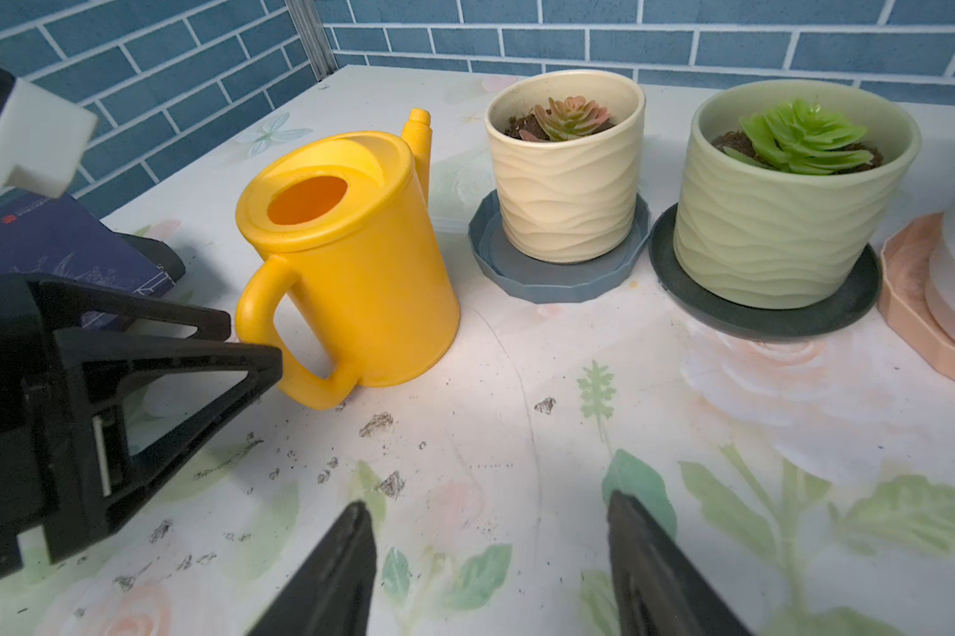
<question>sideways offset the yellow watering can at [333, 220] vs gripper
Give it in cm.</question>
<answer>left by 7.0 centimetres</answer>
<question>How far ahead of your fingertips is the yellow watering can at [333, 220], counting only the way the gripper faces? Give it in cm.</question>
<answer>12.4 centimetres</answer>
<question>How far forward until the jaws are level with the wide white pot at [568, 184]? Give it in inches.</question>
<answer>7.9 inches</answer>
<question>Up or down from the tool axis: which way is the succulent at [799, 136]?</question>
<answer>up</answer>
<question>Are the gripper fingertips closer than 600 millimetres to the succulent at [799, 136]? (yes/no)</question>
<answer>yes</answer>
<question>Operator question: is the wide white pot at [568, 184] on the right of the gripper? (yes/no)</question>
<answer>yes</answer>
